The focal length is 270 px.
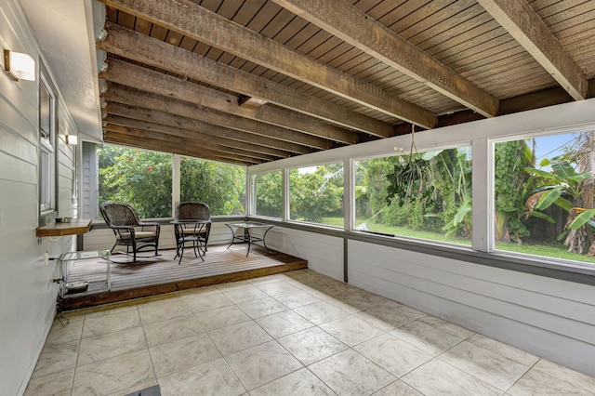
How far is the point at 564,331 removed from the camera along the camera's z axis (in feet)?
7.72

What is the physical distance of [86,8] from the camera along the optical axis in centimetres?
155

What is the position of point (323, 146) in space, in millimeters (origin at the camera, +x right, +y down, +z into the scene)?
(465, -938, 4941)

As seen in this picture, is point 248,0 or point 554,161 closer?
point 248,0

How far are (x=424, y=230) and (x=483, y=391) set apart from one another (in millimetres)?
1854

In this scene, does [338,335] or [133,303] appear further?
[133,303]

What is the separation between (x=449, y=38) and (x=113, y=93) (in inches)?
131

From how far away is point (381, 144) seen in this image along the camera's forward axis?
402 cm

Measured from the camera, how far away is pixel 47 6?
161cm

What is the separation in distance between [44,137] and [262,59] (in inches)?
85.7

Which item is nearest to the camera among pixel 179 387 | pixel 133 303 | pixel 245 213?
pixel 179 387

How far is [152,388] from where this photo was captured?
202 centimetres

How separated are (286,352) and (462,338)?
180 centimetres

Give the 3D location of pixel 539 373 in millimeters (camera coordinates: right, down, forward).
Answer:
(2009, 1453, 2254)

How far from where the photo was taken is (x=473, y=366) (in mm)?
2324

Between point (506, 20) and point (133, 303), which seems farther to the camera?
point (133, 303)

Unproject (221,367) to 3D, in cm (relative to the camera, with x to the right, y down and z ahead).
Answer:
(-64, 143, 229)

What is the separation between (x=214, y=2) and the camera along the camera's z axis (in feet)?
5.59

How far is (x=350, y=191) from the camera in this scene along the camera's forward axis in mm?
4555

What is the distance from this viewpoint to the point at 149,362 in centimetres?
236

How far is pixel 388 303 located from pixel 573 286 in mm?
1884

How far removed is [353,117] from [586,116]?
209 cm

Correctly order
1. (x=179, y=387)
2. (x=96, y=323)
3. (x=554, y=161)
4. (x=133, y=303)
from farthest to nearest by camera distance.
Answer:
(x=133, y=303) > (x=96, y=323) > (x=554, y=161) > (x=179, y=387)
